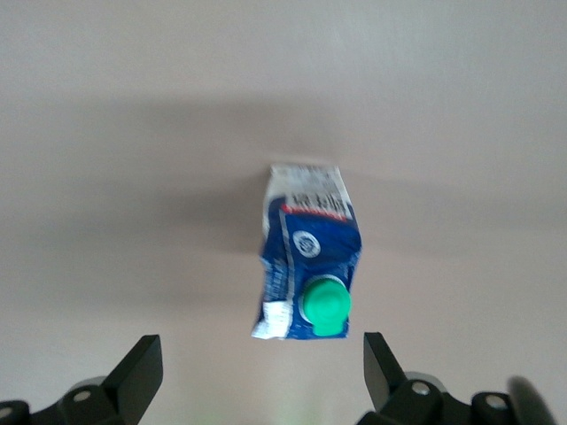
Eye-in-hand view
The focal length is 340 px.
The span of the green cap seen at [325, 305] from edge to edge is 31mm.
